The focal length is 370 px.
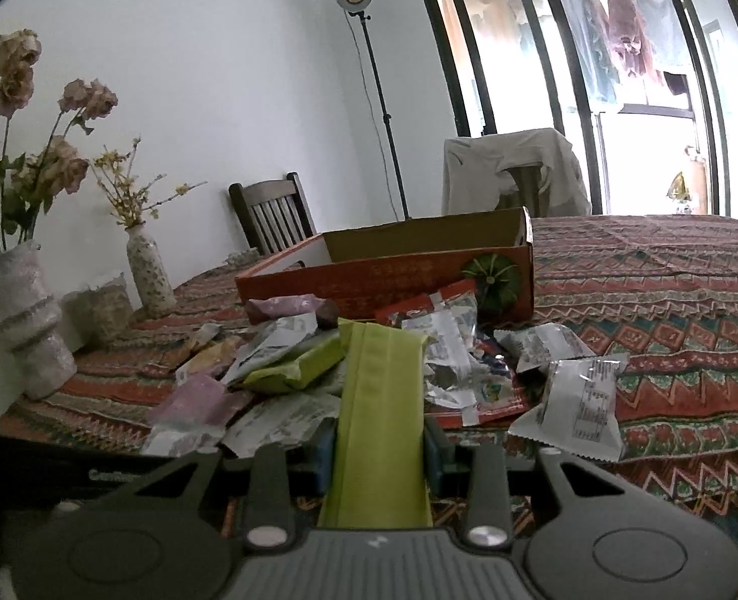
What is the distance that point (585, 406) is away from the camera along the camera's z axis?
16.7 centimetres

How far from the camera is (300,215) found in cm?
142.9

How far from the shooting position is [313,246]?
59.1 centimetres

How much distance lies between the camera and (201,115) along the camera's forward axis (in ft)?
3.225

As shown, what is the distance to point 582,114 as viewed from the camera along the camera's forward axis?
168.8cm

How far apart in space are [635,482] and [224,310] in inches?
22.64

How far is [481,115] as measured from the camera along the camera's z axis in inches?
74.80

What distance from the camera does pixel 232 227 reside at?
1.116 metres

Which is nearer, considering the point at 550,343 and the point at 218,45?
the point at 550,343

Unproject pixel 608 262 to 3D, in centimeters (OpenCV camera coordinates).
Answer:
(31.3, -5.7, 41.8)

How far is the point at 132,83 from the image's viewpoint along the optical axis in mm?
723

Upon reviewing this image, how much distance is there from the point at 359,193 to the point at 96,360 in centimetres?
175.6

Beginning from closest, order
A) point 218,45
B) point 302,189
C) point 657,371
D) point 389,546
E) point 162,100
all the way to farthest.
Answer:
point 389,546 < point 657,371 < point 162,100 < point 218,45 < point 302,189

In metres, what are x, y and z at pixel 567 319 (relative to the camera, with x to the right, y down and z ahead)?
(0.180, 0.014, 0.306)

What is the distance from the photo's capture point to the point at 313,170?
1.615m

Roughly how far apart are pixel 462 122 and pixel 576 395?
6.921 feet

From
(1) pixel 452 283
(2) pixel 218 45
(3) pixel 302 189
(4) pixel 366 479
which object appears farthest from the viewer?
(3) pixel 302 189

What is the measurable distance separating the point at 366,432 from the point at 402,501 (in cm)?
2.6

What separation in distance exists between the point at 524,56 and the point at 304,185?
5.156 feet

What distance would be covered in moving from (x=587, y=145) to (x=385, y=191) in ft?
4.013

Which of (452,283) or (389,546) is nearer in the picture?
(389,546)

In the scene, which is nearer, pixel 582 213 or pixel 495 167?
pixel 582 213

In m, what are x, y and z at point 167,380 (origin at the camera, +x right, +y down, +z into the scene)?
(-0.228, 0.085, 0.371)
